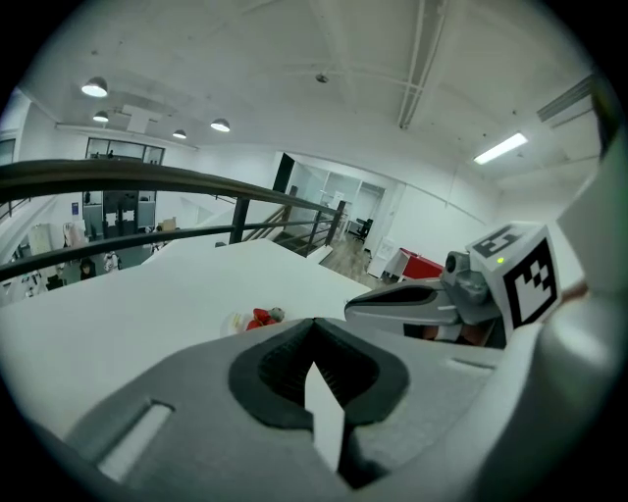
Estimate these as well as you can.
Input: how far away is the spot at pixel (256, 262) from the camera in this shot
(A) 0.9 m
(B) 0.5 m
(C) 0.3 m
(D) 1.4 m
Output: B
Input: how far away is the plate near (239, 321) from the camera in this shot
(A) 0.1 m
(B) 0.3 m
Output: B
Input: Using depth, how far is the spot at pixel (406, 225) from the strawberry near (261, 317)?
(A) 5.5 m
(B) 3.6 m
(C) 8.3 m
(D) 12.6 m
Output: B
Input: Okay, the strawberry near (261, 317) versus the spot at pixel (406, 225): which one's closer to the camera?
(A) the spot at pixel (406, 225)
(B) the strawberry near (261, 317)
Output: B
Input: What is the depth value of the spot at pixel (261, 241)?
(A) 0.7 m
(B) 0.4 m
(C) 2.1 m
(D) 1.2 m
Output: A
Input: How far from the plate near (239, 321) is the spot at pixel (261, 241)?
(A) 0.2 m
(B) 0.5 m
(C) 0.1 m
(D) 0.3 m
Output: B
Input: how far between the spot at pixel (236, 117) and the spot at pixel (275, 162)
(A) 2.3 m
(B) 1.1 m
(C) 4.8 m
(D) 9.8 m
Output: A
